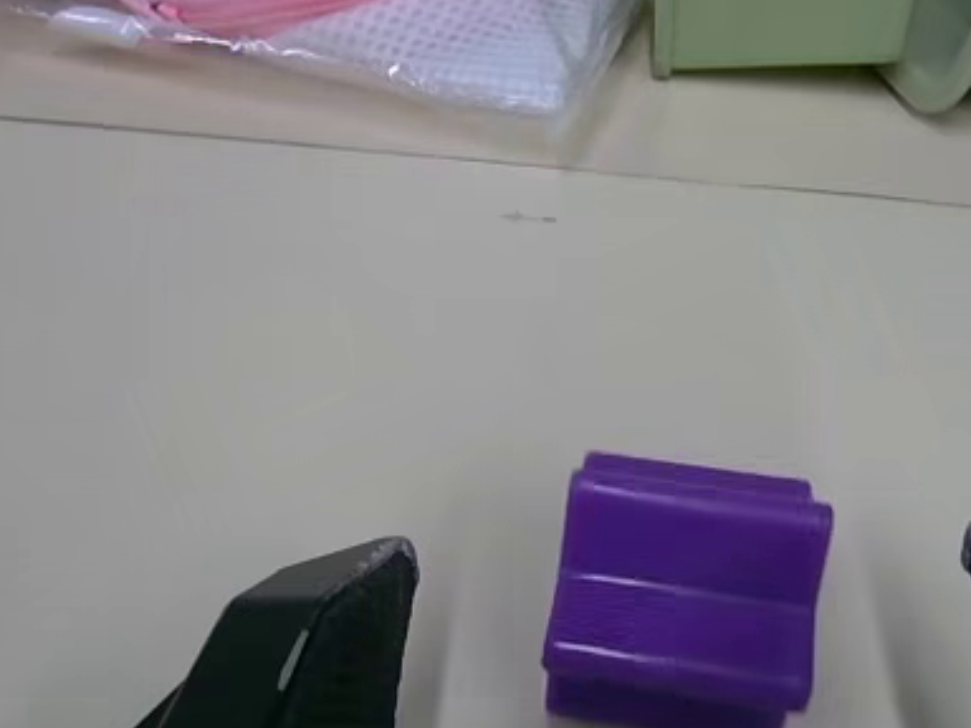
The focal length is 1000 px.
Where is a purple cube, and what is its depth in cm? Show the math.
Location: (691, 564)
Edges: (558, 584), (813, 618)
Size in the image = √((813 - 558)² + (618 - 584)²) = 257 px
Real size ≈ 3.0 cm
Distance from the camera = focal length · real size / size in the image = 1000 · 3.0 / 257 = 11.7 cm
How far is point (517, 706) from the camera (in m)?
0.130
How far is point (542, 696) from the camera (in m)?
0.131
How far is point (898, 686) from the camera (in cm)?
13.6
